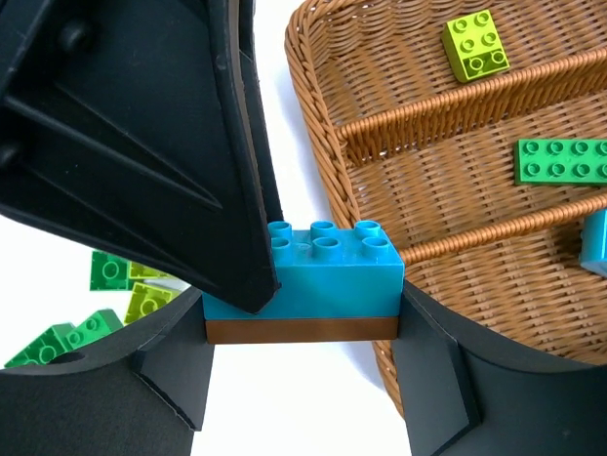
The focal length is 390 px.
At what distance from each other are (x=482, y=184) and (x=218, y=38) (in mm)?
252

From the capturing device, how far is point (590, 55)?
0.229 metres

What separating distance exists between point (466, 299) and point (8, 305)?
0.360 meters

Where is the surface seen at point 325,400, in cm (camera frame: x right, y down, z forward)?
(1.6, 12.3, 27.1)

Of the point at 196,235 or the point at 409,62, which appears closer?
the point at 196,235

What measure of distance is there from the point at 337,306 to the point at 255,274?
0.030m

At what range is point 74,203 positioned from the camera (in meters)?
0.093

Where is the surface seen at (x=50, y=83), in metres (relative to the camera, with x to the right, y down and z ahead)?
(-0.053, -0.030, 0.081)

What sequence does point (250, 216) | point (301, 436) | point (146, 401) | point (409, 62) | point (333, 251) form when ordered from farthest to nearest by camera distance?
point (409, 62)
point (301, 436)
point (333, 251)
point (250, 216)
point (146, 401)

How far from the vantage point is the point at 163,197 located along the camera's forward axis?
3.75 inches

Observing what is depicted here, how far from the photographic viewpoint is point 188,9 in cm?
7.7

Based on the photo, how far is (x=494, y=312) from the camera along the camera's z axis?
0.259 metres

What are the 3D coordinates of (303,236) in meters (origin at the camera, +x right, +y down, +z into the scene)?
(0.000, 0.003, 0.141)

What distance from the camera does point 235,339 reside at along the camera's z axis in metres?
0.127

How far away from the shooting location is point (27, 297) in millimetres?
315

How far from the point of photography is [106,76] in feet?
0.269

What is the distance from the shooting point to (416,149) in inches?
11.44

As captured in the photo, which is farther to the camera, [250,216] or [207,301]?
[207,301]

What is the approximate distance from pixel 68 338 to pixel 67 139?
254mm

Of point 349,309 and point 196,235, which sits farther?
point 349,309

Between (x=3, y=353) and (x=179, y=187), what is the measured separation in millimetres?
322

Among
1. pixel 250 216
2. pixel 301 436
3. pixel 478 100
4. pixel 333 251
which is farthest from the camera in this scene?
pixel 301 436
